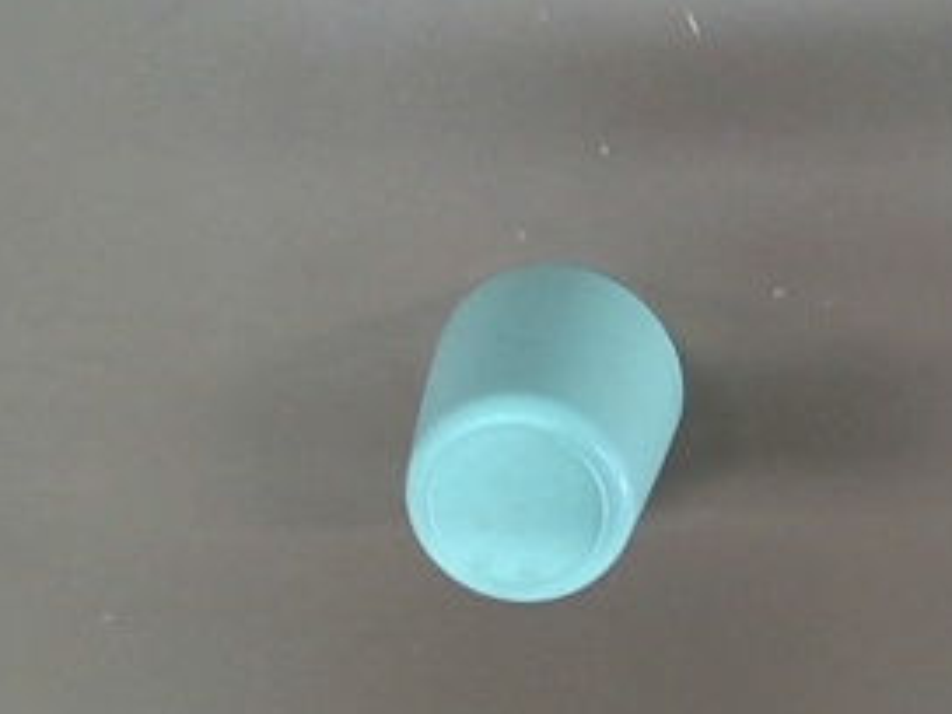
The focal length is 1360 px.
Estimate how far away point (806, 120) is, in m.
0.375
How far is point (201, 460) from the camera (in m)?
0.420
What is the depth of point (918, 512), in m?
0.418
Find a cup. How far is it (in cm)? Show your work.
Location: (544, 432)
Edge pixels: (422, 394), (658, 473)
Size in the image = sqrt((658 - 422)^2 + (473 - 394)^2) = 249 px
Physical size: about 6.3 cm
Depth = focal length * physical size / size in the image = 1360 * 6.3 / 249 = 34.4 cm
